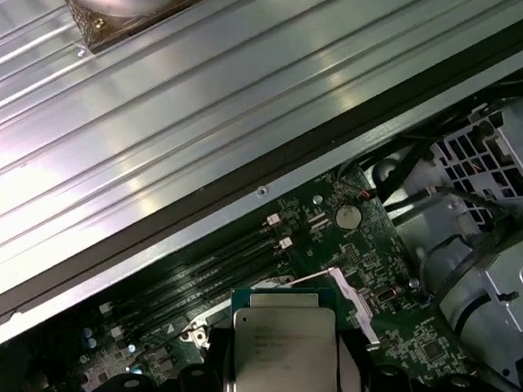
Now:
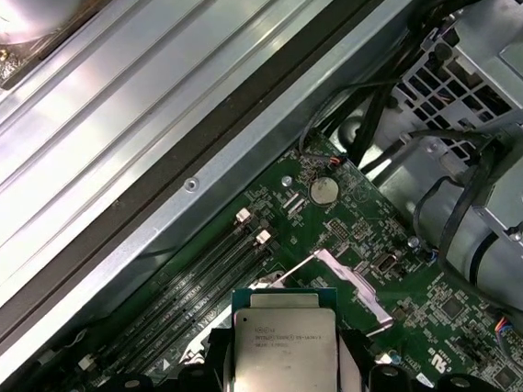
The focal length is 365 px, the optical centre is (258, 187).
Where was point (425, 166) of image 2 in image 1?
[442, 220]
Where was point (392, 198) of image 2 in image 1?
[405, 240]
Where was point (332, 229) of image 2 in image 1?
[345, 253]
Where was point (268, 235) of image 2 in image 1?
[290, 242]
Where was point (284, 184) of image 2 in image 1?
[314, 201]
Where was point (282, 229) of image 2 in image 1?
[302, 240]
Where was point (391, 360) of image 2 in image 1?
hidden
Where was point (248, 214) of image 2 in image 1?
[278, 219]
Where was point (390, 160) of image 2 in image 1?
[412, 205]
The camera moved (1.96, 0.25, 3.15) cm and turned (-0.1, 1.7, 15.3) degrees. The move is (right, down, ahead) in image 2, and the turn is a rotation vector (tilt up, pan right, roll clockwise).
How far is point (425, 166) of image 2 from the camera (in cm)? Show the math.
Match in image 1: (442, 220)
Lens distortion: small
Without the rotation = (442, 220) rotated by (0.1, -1.7, -15.3) degrees = (431, 171)
Shift in x = 431 - 425 = 6 px, too small to triangulate
Depth ≈ 28.1 cm
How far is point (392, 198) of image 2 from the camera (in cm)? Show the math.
Match in image 1: (405, 240)
Lens distortion: small
Without the rotation = (405, 240) rotated by (0.1, -1.7, -15.3) degrees = (401, 200)
Shift in x = 401 - 392 = 9 px, too small to triangulate
Depth ≈ 27.9 cm
